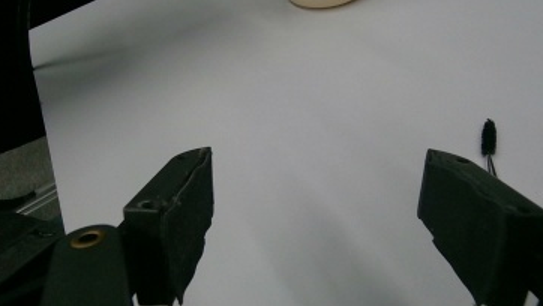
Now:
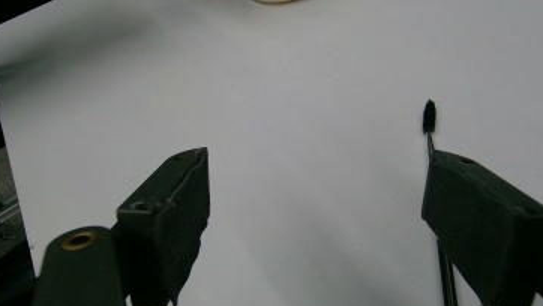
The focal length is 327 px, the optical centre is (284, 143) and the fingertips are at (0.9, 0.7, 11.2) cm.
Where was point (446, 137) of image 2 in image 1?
[507, 160]
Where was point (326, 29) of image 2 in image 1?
[370, 37]
